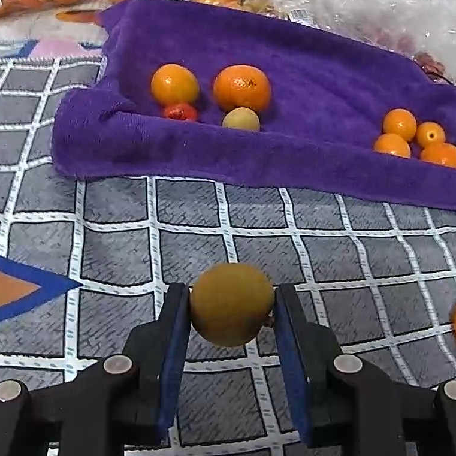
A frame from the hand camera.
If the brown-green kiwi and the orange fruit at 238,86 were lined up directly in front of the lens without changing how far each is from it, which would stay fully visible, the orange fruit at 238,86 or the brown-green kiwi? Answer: the brown-green kiwi
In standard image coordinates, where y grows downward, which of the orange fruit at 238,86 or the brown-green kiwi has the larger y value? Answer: the brown-green kiwi
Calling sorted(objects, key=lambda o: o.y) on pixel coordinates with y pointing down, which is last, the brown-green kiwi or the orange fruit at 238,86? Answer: the brown-green kiwi
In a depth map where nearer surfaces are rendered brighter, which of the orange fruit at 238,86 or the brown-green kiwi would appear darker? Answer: the orange fruit
